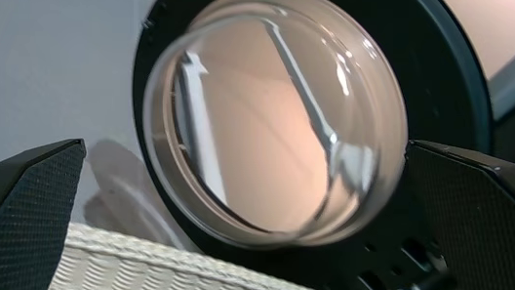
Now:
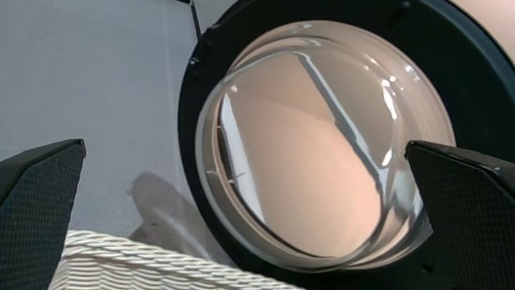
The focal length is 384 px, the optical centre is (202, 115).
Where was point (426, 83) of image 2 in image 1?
[383, 60]
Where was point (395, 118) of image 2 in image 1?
[347, 95]
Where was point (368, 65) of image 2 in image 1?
[325, 38]
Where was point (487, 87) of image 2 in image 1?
[442, 66]
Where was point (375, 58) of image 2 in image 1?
[332, 31]
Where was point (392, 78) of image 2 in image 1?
[348, 54]
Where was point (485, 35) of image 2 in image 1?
[445, 10]
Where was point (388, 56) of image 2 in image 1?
[347, 29]
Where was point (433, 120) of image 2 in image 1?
[386, 99]
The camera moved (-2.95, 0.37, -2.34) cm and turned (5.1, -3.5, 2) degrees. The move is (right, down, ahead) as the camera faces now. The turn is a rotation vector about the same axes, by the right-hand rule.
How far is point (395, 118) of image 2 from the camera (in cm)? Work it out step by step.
In image 1: (347, 95)
Lens distortion: small
Corrected for the turn = (347, 95) rotated by (-5.1, 3.5, -2) degrees = (374, 124)
Shift in x = 374 - 395 = -21 px
Pixels from centre = 374 - 202 = 172 px
Depth = (focal length * move right - pixels from centre * move ahead) / shift = (384 * (-2.95) - 172 * (-2.34)) / (-21) = (-1132.8 - (-402.48)) / (-21) = -730.32 / (-21) = 34.8 cm
